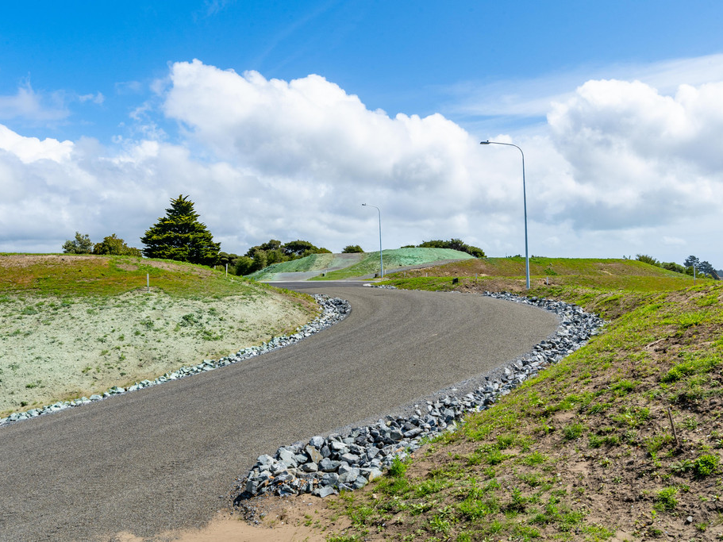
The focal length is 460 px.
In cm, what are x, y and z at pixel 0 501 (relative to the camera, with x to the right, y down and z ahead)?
(-634, 404, 781)

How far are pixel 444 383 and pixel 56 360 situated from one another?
14.4 metres

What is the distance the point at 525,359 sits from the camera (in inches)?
535

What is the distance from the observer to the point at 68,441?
10330 millimetres

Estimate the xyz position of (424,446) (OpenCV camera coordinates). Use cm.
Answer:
(112, 315, 827)

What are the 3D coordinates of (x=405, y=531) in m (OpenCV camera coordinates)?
(0.55, 3.24, 5.72)

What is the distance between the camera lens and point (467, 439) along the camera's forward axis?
8008 mm

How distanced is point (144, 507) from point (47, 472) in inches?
124

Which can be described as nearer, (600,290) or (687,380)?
(687,380)

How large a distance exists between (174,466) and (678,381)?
8909 millimetres

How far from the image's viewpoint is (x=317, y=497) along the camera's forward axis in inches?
282

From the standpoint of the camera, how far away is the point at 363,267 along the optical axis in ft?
241

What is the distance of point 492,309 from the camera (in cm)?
2308

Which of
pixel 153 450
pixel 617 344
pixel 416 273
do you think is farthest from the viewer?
pixel 416 273

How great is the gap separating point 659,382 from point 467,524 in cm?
438

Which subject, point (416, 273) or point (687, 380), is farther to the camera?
point (416, 273)

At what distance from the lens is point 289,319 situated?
2422 cm

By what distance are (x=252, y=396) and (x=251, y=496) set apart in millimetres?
5188

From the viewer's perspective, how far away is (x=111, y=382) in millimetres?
15769

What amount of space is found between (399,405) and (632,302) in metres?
13.5

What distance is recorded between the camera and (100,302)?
2239 cm

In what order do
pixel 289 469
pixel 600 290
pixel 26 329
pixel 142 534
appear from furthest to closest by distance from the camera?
pixel 600 290 > pixel 26 329 > pixel 289 469 > pixel 142 534
